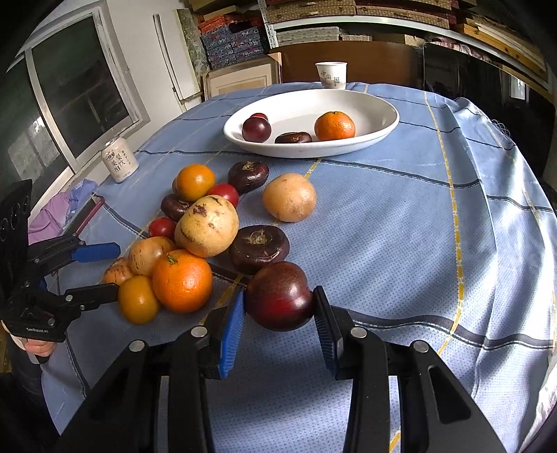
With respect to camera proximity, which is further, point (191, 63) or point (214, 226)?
point (191, 63)

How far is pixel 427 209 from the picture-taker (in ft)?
0.536

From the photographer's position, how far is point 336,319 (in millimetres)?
89

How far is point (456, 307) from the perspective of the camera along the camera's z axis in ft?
0.314

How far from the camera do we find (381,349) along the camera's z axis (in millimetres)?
66

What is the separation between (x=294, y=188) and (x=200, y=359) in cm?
13.9

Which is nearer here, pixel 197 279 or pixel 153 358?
pixel 153 358

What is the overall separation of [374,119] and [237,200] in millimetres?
247

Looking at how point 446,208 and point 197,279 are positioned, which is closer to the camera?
point 197,279

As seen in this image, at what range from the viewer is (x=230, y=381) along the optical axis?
10.7cm

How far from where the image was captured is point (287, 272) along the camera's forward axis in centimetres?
11.4

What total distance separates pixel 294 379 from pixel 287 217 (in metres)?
0.122

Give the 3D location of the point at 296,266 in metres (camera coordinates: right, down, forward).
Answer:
(0.009, 0.016, 0.121)

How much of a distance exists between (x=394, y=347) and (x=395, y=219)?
12.3 centimetres

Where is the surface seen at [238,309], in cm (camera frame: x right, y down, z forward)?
(-2.1, 3.7, 10.3)

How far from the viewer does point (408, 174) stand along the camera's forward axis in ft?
0.649

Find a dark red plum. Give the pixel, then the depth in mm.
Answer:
(280, 296), 107 mm

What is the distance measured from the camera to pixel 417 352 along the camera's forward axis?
0.061m
